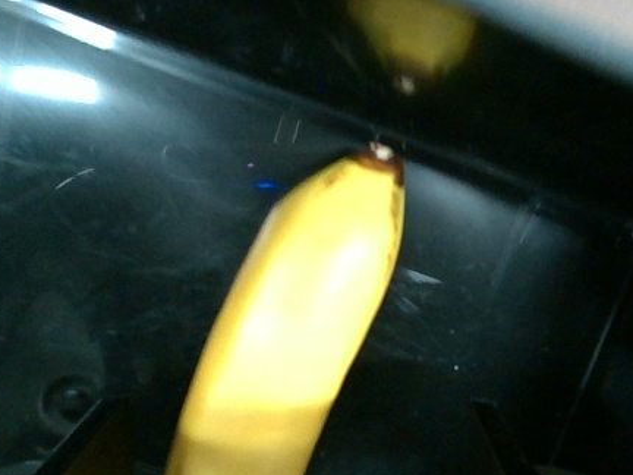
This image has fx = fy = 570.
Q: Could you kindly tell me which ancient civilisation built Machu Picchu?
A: Machu Picchu was built by the Inca civilisation.
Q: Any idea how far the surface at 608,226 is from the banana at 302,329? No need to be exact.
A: 11 cm
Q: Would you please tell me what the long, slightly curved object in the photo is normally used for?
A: It is normally eaten as food.
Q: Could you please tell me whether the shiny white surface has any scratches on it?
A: The shiny surface is actually black, and it does have some scratches on it.
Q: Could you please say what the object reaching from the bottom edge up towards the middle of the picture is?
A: A banana
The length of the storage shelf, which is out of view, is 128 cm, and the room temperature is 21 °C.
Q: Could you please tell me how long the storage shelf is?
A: The storage shelf is 128 cm long.
